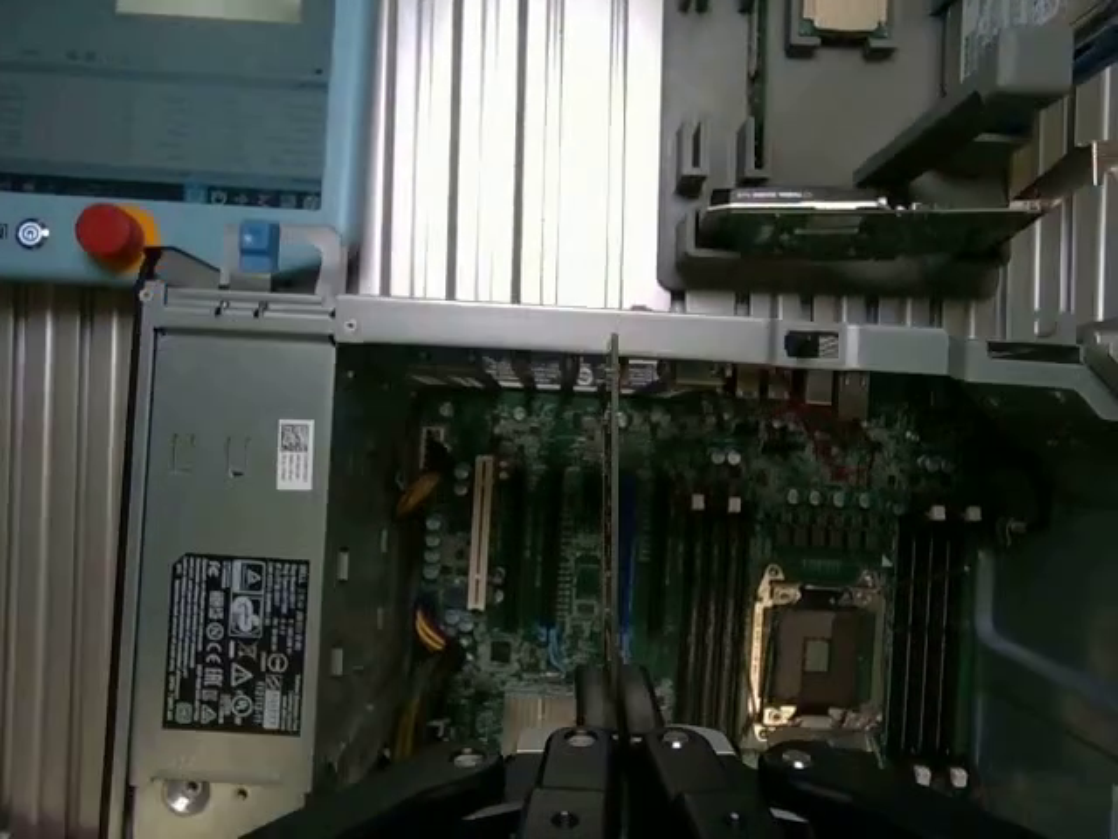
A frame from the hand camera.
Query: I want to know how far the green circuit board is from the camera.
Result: 39.8 cm
